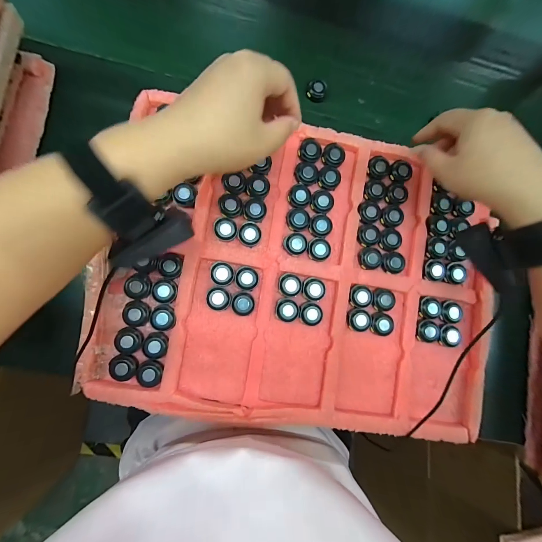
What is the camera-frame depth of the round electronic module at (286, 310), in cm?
32.5
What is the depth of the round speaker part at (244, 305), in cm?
31.9
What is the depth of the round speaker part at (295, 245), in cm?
32.8
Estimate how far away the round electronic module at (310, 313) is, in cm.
33.0
